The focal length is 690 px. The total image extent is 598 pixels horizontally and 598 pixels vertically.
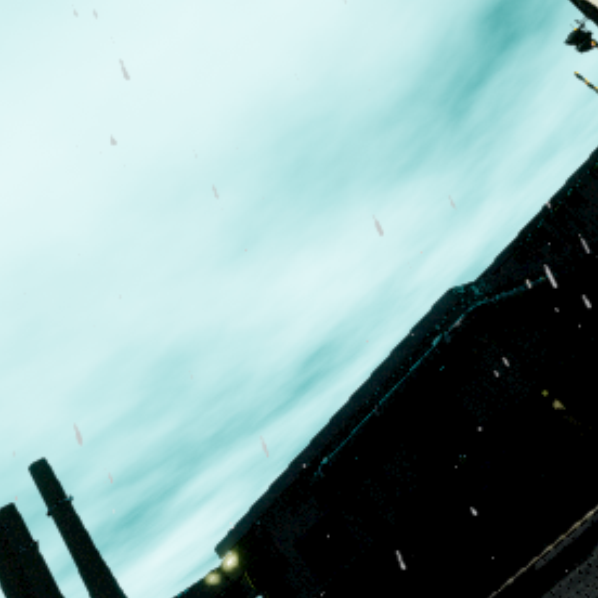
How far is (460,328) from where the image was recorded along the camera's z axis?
32868mm

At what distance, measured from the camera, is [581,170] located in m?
56.8

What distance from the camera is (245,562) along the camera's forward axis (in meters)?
43.9

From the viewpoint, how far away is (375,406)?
36303 mm
